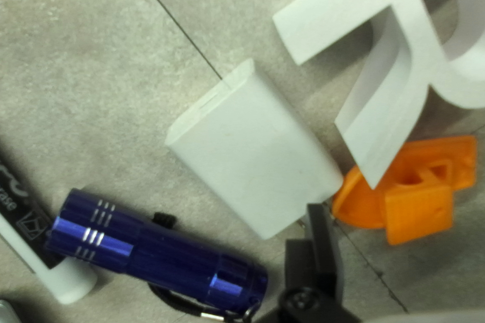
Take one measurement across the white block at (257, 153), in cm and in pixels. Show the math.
Real size ≈ 3.9 cm
Endpoints: (214, 191), (300, 117)
Size in the image = √((300 - 214)² + (191 - 117)²) = 113 px
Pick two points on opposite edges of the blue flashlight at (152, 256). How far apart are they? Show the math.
Real size ≈ 8.5 cm
Endpoints: (57, 217), (261, 302)
Size in the image = √((261 - 57)² + (302 - 217)²) = 221 px
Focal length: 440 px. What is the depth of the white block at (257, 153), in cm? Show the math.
Depth = focal length × real size / size in the image = 440 × 3.9 / 113 = 15.2 cm
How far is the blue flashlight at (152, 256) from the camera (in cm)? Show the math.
Depth = focal length × real size / size in the image = 440 × 8.5 / 221 = 16.9 cm
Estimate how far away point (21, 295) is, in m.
0.204
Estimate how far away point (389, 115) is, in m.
0.130
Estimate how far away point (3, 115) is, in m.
0.161
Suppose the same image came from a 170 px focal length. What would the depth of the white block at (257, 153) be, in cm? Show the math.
Depth = focal length × real size / size in the image = 170 × 3.9 / 113 = 5.9 cm
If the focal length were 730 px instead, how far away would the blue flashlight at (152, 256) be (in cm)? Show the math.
Depth = focal length × real size / size in the image = 730 × 8.5 / 221 = 28.1 cm
